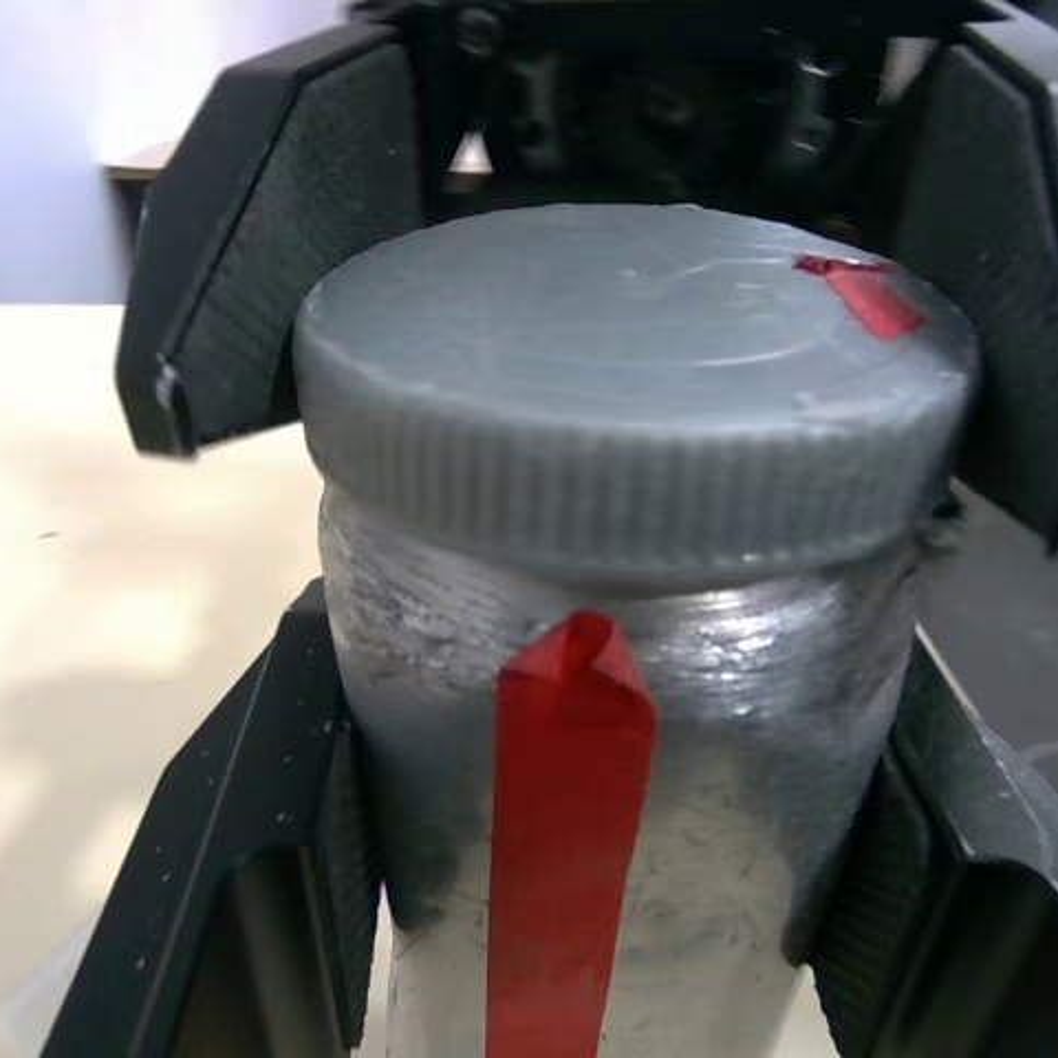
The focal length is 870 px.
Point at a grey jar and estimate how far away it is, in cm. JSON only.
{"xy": [728, 748], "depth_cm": 5.6}
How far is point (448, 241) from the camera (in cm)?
6.8
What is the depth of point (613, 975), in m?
0.07
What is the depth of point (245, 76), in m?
0.07
